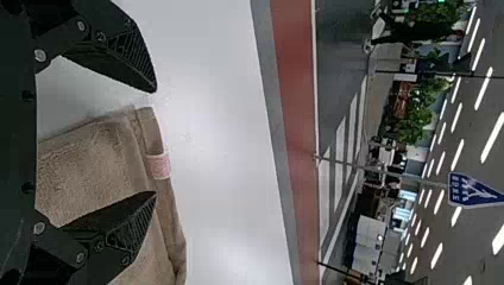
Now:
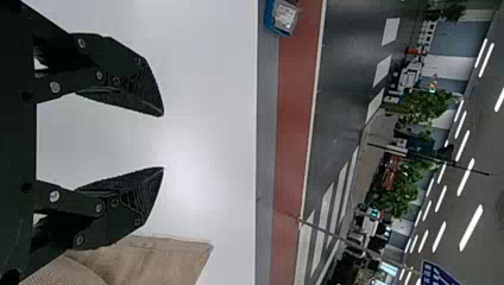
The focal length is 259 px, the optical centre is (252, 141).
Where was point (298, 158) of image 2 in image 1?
[306, 91]
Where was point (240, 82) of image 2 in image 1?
out of view
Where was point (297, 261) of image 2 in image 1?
[320, 199]
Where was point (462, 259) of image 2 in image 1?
[485, 171]
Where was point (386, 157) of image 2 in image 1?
[396, 86]
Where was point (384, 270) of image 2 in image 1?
[403, 197]
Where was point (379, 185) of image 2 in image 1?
[391, 116]
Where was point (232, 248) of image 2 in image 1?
[237, 132]
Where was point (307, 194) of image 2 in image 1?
[320, 129]
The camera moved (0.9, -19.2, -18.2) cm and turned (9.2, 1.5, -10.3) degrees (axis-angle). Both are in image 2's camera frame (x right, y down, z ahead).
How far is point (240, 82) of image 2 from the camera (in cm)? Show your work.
In image 1: out of view, so can't triangulate
Depth by eye: about 43.3 cm
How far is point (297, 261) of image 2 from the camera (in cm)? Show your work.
In image 1: (320, 199)
Lens distortion: small
Corrected for the turn = (320, 199) rotated by (-9.2, -1.5, 10.3) degrees = (300, 255)
Parallax in y = 255 - 261 = -6 px, too small to triangulate
Depth by eye: about 433.6 cm
